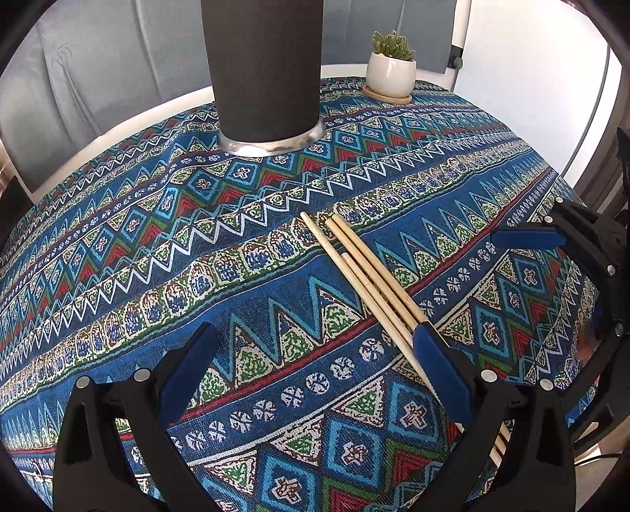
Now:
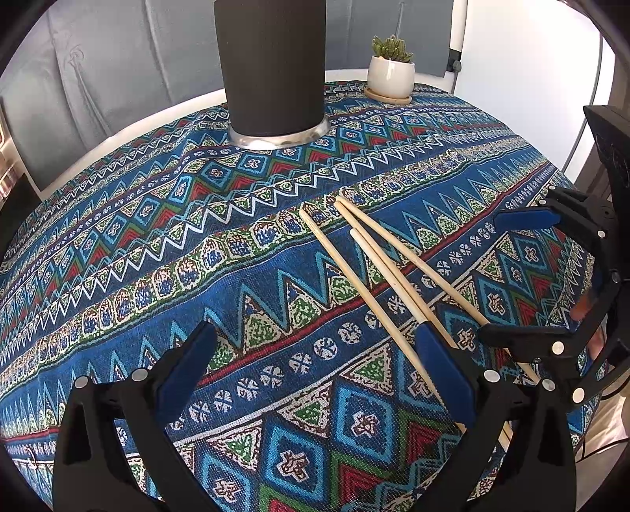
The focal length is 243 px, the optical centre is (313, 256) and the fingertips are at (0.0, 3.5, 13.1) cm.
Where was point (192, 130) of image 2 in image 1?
[180, 132]
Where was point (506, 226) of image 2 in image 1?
[506, 245]
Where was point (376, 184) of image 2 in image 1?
[373, 200]
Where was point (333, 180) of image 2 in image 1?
[327, 195]
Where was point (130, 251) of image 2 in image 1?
[117, 270]
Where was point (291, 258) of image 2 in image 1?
[283, 288]
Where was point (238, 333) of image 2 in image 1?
[229, 366]
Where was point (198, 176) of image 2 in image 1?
[184, 188]
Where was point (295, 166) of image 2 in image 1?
[287, 176]
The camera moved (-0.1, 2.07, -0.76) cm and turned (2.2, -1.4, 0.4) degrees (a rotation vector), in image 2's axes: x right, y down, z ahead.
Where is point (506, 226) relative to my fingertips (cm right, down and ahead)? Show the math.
Match in image 1: (506, 245)
Lens distortion: too large to triangulate
Estimated depth ≈ 14.9 cm
Right of the camera ≈ 15.5 cm
Down from the camera ≈ -2.5 cm
Offset = (right, down, depth) - fingertips = (15.5, -2.5, 14.9) - (0.0, 3.5, 13.1) = (15.5, -6.0, 1.8) cm
If I closed now, would that point be between the fingertips? no
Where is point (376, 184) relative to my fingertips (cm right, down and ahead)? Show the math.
Match in image 1: (373, 200)
Lens distortion: small
With the camera's turn undone = (373, 200) rotated by (-2.2, 1.4, -0.4) degrees = (378, 209)
Disparity in y = 209 - 184 = 25 px
Pixels from centre = 209 - 256 = -47 px
Depth = (focal length · move down - pixels from centre · move ahead) / disparity = (243 · 2.07 - (-47) · (-0.76)) / 25 = (503.01 - 35.72) / 25 = 467.29 / 25 = 18.7 cm
Right of the camera ≈ 5.1 cm
Down from the camera ≈ -5.9 cm
Offset = (right, down, depth) - fingertips = (5.1, -5.9, 18.7) - (0.0, 3.5, 13.1) = (5.1, -9.4, 5.6) cm
If I closed now, would that point be between the fingertips? no
